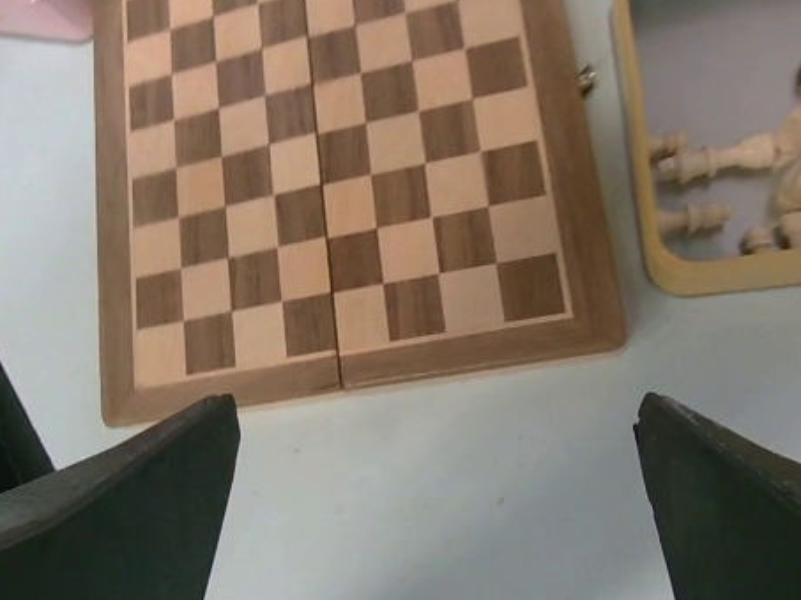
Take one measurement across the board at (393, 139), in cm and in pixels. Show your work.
True size ~ 28.0 cm
Edges: (100, 185), (583, 111)
Size in the image = sqrt((583 - 100)**2 + (185 - 111)**2) = 489 px
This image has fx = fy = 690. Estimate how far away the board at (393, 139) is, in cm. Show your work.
Distance from the camera = focal length * true size / size in the image = 690 * 28.0 / 489 = 39.5 cm
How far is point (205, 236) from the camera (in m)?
0.384
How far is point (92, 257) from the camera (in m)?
0.428
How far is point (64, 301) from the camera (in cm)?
42.8
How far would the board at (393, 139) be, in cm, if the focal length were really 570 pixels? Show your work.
Distance from the camera = focal length * true size / size in the image = 570 * 28.0 / 489 = 32.6 cm
